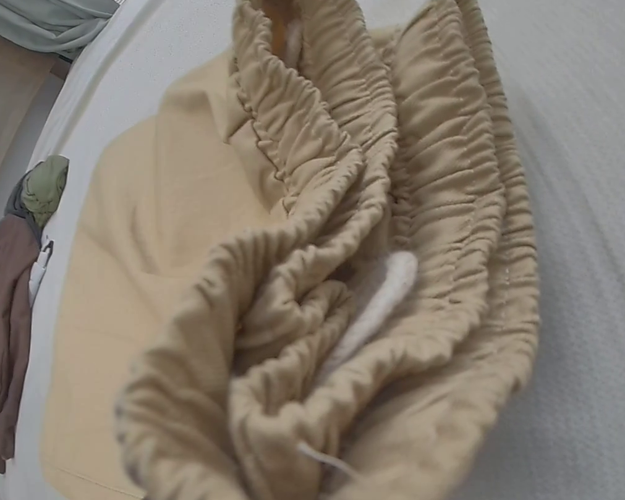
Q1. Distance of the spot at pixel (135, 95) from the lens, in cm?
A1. ~30.2 centimeters

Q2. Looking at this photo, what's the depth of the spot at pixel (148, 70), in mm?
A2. ~303 millimeters

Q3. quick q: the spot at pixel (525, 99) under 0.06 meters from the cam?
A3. no

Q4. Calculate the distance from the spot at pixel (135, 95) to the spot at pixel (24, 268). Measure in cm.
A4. ~28.0 centimeters

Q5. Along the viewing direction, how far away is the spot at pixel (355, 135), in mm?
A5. ~114 millimeters

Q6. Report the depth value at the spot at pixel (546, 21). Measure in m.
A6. ~0.086 meters

